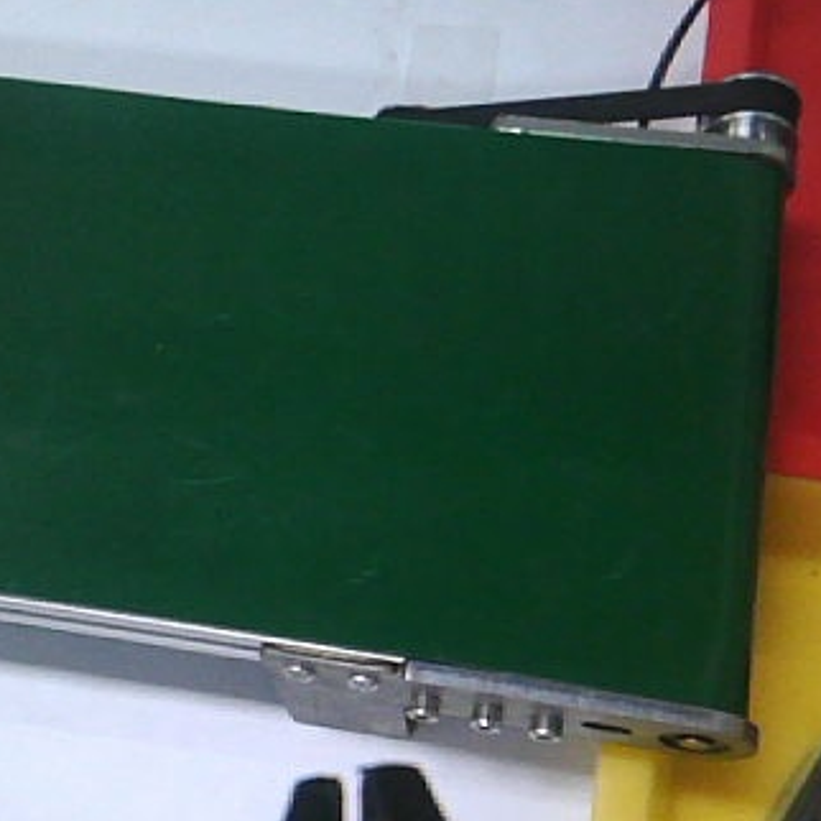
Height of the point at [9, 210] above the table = 7 cm
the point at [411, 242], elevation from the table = 7 cm
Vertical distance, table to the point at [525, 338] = 7 cm
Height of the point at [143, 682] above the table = 0 cm
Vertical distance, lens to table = 35 cm
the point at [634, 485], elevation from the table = 7 cm
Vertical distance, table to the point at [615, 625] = 7 cm
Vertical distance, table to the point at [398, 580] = 7 cm
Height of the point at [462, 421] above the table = 7 cm
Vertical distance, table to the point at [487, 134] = 7 cm
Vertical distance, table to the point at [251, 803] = 0 cm
